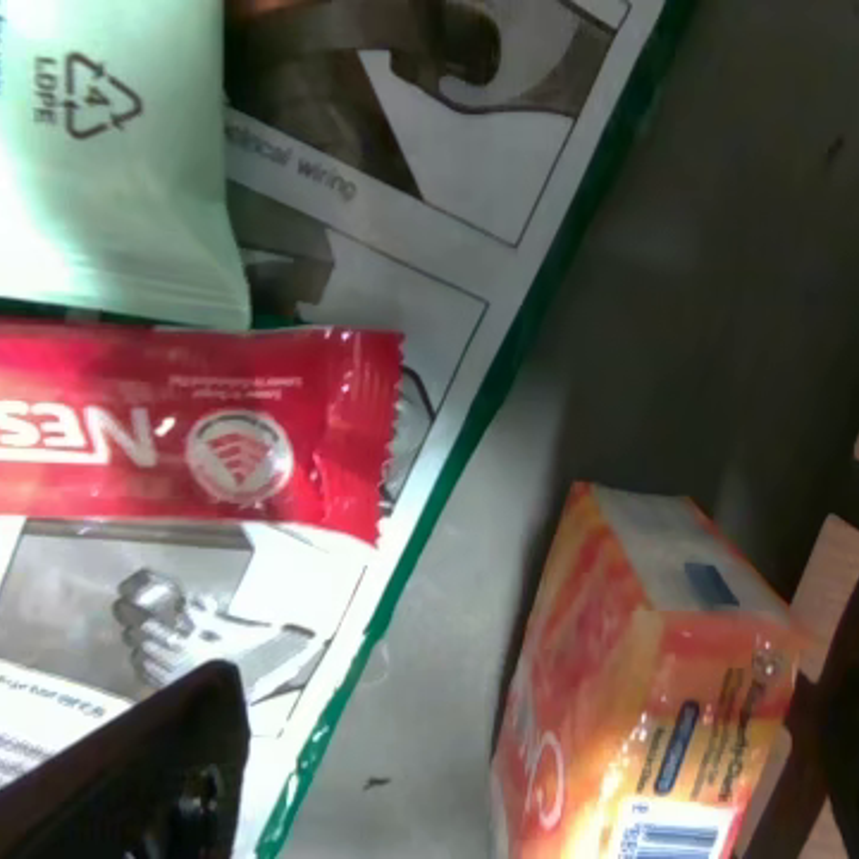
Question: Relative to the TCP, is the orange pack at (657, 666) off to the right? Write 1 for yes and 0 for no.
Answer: 1

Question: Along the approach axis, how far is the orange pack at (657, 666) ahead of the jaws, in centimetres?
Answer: 0.9

